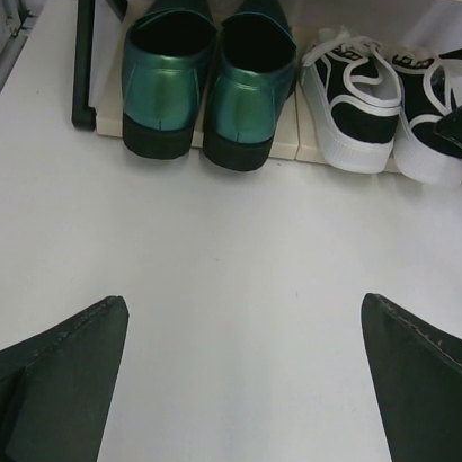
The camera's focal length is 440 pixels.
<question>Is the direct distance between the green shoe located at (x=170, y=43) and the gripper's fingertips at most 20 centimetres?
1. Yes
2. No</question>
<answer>2</answer>
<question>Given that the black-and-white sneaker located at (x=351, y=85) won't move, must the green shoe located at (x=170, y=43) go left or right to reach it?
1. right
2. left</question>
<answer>1</answer>
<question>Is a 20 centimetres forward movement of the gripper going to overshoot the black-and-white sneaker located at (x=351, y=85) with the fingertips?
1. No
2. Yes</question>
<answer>1</answer>
